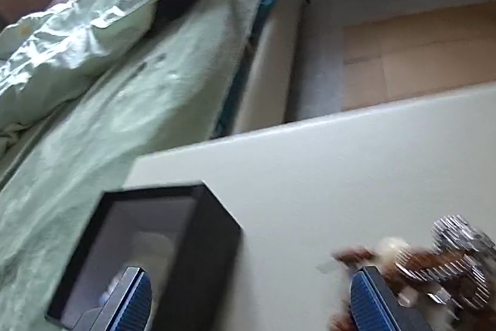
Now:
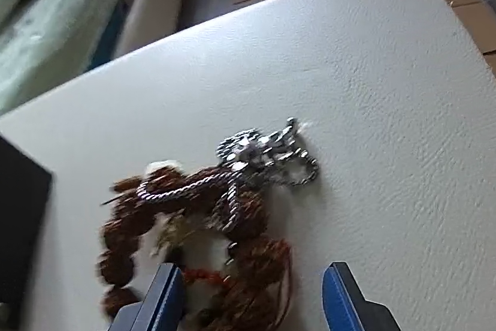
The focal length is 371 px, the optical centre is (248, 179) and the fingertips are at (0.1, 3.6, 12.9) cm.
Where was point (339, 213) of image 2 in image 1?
out of view
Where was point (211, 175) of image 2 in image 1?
[455, 260]
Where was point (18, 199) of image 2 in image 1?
[215, 251]
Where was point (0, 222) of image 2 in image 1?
[200, 273]
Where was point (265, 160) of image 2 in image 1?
[484, 251]
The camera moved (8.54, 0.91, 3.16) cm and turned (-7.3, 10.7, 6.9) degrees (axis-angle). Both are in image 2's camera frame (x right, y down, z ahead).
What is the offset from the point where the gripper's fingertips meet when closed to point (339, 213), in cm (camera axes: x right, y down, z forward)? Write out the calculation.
Match in image 1: out of view, so can't triangulate
Estimated depth ≈ 14.6 cm
Right of the camera = (x − centre x) × depth / focal length = (339 − 248) × 14.6 / 371 = 3.6 cm
Down from the camera = (y − centre y) × depth / focal length = (213 − 179) × 14.6 / 371 = 1.3 cm
From the fingertips = (right, down, depth) − fingertips = (3.6, 1.3, 14.6) − (0.1, 3.6, 12.9) = (3.5, -2.3, 1.7) cm
Is that point where the fingertips would close? no
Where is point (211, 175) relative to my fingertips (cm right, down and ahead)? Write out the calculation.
Match in image 1: (455, 260)
Lens distortion: too large to triangulate
Estimated depth ≈ 13.7 cm
Right of the camera = (x − centre x) × depth / focal length = (211 − 248) × 13.7 / 371 = -1.4 cm
Down from the camera = (y − centre y) × depth / focal length = (175 − 179) × 13.7 / 371 = -0.1 cm
From the fingertips = (right, down, depth) − fingertips = (-1.4, -0.1, 13.7) − (0.1, 3.6, 12.9) = (-1.5, -3.7, 0.8) cm
Is that point where the fingertips would close? no
